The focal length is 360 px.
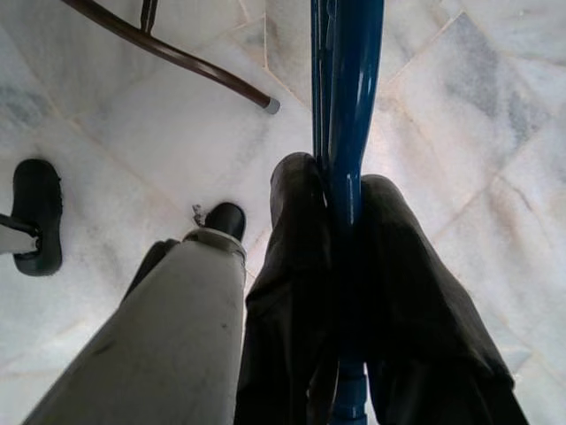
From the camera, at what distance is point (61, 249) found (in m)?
0.595

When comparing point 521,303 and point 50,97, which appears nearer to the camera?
point 50,97

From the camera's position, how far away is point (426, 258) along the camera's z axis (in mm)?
63

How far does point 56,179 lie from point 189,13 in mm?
345

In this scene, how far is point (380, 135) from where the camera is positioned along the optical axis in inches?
25.14

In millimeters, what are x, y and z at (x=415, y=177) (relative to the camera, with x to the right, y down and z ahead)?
(242, -58, 654)

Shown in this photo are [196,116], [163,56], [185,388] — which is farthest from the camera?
[196,116]

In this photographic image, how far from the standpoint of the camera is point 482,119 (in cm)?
66.2

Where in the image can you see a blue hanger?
(347, 106)

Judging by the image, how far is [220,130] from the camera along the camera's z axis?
23.69 inches

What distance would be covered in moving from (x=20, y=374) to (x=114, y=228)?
0.955 feet

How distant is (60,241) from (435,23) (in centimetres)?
74.8

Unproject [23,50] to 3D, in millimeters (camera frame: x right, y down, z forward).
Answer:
(-403, -248, 558)

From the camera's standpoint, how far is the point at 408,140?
64.6 centimetres

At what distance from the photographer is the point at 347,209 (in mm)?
71

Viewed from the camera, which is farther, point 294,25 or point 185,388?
point 294,25

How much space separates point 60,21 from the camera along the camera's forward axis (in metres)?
0.561

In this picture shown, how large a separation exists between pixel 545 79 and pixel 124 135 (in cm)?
76.8
